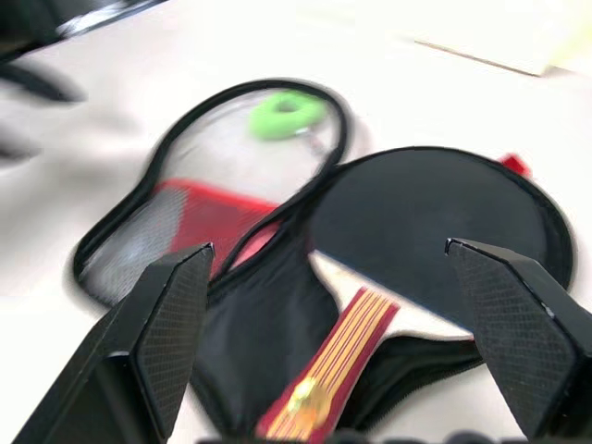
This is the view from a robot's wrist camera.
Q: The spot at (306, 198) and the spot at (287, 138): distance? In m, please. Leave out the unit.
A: 0.08
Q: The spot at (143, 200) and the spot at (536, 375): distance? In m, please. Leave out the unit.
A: 0.28
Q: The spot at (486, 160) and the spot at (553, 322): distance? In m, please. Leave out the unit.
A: 0.25
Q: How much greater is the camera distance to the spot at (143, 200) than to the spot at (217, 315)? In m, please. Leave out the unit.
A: 0.07
